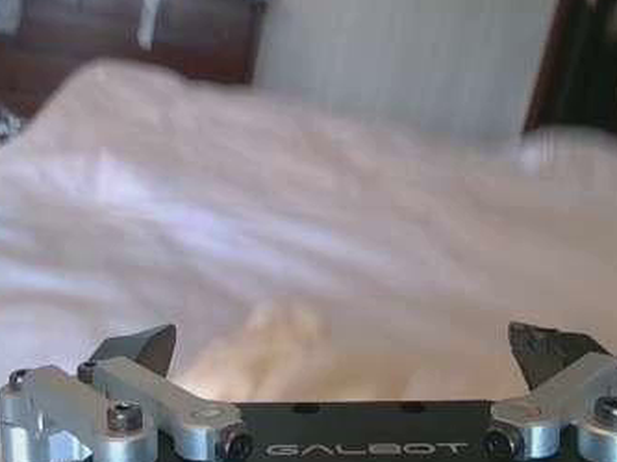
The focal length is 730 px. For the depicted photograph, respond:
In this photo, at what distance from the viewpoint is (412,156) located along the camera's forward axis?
4.512 ft

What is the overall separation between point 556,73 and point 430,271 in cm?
341.5

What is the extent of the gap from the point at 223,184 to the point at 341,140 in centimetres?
62.2

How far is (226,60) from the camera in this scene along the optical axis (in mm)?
3117

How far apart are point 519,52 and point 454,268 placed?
11.260 feet

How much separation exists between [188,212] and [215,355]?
329mm

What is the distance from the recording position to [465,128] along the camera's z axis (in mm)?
3935

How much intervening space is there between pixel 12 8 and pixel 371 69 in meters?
1.759

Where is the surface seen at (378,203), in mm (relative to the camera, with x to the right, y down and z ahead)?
(85, -34, 884)

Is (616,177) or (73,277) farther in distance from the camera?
(616,177)

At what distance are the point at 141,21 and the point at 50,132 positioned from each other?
89.37 inches

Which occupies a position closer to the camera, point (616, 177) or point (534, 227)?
point (534, 227)

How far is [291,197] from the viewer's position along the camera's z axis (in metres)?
0.807

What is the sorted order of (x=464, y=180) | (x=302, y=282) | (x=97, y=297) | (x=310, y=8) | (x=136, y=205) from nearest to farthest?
1. (x=97, y=297)
2. (x=302, y=282)
3. (x=136, y=205)
4. (x=464, y=180)
5. (x=310, y=8)

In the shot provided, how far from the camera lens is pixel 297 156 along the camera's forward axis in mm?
1082

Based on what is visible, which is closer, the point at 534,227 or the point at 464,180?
the point at 534,227

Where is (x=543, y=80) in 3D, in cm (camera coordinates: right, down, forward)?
(124.8, -79.7, 382.1)

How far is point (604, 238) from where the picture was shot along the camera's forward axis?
982mm

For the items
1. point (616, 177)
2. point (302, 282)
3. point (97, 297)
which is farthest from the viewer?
point (616, 177)

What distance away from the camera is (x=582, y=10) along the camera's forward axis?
369.7cm

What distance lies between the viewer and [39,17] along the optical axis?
2.915 metres

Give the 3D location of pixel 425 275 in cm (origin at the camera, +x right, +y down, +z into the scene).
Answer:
(10.7, 4.0, 67.4)

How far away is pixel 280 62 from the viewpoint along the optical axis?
3.642 meters
